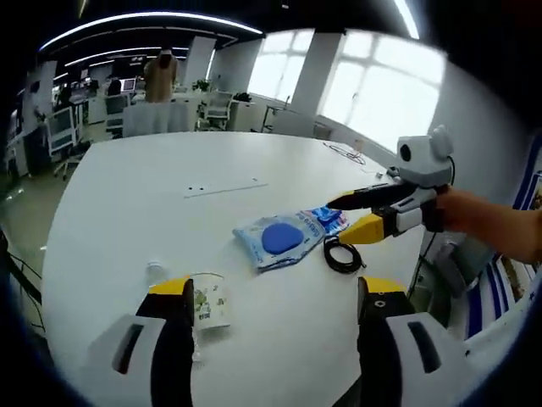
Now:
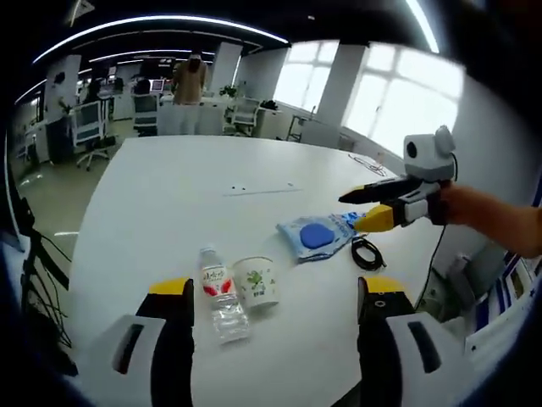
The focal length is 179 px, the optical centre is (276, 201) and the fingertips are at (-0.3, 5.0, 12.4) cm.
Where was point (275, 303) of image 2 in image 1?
[227, 326]
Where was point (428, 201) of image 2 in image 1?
[422, 209]
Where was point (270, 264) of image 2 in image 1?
[220, 280]
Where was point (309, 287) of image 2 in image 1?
[272, 301]
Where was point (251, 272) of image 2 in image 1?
[196, 291]
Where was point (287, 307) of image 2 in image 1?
[248, 324]
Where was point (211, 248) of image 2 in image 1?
[157, 261]
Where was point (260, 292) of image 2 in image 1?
[205, 315]
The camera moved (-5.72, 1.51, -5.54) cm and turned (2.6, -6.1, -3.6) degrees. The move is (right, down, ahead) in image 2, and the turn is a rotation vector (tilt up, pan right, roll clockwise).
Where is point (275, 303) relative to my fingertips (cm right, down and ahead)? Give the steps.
Same point in image 1: (227, 326)
Lens distortion: too large to triangulate
Depth: about 25.7 cm
Right of the camera: about -0.1 cm
Down from the camera: about 16.6 cm
Offset = (right, down, depth) - fingertips = (-0.1, 16.6, 25.7) - (-0.3, 5.0, 12.4) = (0.2, 11.6, 13.3) cm
If I closed now, would that point be between the fingertips? no
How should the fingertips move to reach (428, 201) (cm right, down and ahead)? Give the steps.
Same point in image 1: (422, 209)
Lens distortion: too large to triangulate
Depth: about 15.9 cm
Right of the camera: about 18.6 cm
Down from the camera: about -0.1 cm
Offset = (right, down, depth) - fingertips = (18.6, -0.1, 15.9) - (-0.3, 5.0, 12.4) = (18.9, -5.1, 3.5) cm
If I closed now, would that point be between the fingertips? no
